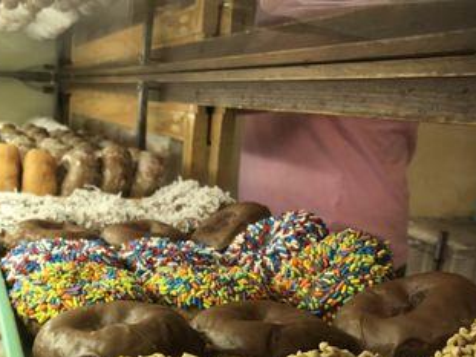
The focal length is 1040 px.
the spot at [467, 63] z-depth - 0.540 m
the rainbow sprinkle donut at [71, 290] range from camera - 0.648 m
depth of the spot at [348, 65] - 0.644 m
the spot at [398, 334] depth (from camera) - 0.562 m
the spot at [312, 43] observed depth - 0.678 m
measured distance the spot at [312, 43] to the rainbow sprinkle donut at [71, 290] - 0.226 m
